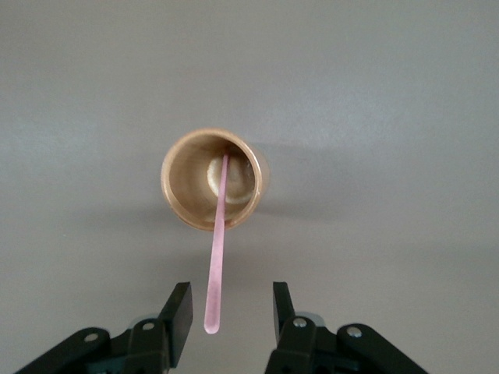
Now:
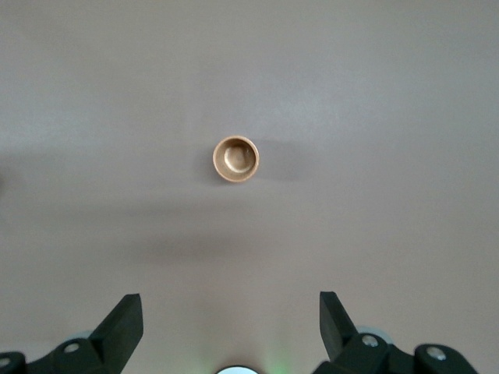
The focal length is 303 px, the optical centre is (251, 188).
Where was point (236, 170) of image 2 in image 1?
[228, 198]
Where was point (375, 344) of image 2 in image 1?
on the gripper
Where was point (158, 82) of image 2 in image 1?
[98, 45]
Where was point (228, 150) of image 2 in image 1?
[214, 163]
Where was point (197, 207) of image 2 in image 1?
[162, 262]
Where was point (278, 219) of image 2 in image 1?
[305, 289]
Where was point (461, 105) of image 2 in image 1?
out of view
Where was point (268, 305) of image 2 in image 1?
out of view
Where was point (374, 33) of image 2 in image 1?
out of view
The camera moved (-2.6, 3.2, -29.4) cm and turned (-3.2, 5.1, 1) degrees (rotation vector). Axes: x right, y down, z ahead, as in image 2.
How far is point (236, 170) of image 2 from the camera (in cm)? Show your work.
Same point in image 1: (228, 198)
Lens distortion: small
Without the rotation = (228, 198) rotated by (3.2, -5.1, -1) degrees = (201, 182)
Shift in x = 201 - 236 = -35 px
Pixels from centre = 201 - 251 = -50 px
Depth = (focal length * move right - pixels from centre * move ahead) / shift = (303 * (-2.6) - (-50) * (-29.4)) / (-35) = (-787.8 - 1470) / (-35) = -2257.8 / (-35) = 64.5 cm
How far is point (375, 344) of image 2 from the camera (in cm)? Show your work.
Same point in image 1: it moves with the camera, so can't triangulate
Depth by eye ≈ 10.1 cm
